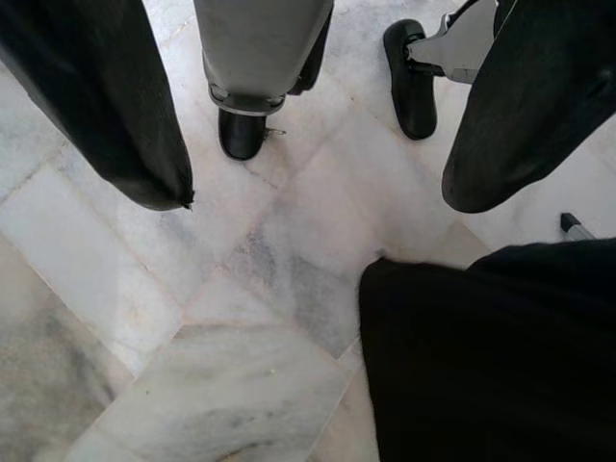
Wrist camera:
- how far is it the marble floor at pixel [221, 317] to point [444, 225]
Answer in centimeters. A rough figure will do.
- The real-world distance between the marble floor at pixel [221, 317] and point [444, 225] is approximately 41cm.
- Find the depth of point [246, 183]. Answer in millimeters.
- The z-distance from the camera to point [246, 183] is 596mm.
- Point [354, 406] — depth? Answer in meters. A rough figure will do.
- Point [354, 406] appears at a camera distance of 0.67m.
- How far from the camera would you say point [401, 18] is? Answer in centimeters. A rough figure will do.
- The estimated depth of point [401, 18] from the camera is 62cm.
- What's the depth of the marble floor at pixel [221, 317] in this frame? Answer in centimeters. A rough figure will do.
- The marble floor at pixel [221, 317] appears at a camera distance of 60cm.
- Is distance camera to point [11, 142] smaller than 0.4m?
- No.
